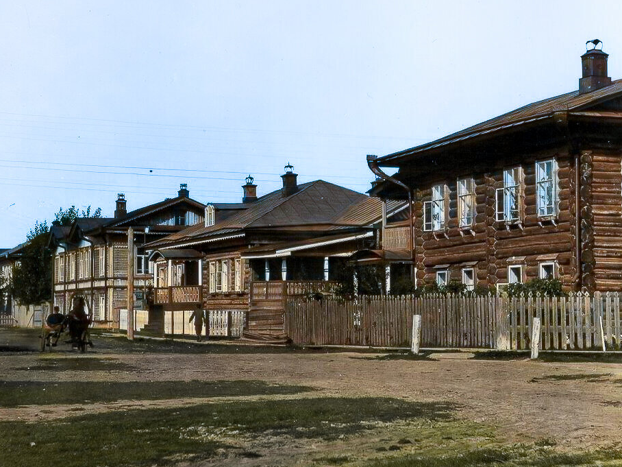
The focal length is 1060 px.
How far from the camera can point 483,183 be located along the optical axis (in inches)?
1303

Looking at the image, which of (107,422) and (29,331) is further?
(29,331)

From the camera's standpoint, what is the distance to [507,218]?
3198cm

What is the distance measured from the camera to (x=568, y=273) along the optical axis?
29322 mm

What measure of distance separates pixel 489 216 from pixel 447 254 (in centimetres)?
288

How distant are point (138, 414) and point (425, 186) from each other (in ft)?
83.9

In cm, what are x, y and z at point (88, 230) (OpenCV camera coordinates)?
(-1585, -20, 7558)

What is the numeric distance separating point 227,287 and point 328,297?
1802 centimetres

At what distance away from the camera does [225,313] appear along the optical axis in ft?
165

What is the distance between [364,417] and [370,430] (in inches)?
42.2

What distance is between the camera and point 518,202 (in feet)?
103

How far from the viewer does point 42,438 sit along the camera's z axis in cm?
981

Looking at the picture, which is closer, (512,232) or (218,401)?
(218,401)

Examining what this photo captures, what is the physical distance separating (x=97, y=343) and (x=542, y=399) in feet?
97.5

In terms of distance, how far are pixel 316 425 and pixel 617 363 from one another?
12.5 metres

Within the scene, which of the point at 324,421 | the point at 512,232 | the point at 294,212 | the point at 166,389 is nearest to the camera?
the point at 324,421

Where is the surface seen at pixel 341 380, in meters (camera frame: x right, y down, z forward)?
(0.51, 2.45, 17.63)

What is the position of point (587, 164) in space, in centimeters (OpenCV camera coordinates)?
(762, -191, 2901)

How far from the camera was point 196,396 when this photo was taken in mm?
14617

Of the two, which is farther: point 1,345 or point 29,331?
point 29,331

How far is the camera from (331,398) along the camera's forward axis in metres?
13.8

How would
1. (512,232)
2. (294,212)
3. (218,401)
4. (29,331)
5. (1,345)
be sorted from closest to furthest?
(218,401)
(512,232)
(1,345)
(294,212)
(29,331)

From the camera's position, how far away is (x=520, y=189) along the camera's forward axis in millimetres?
31328
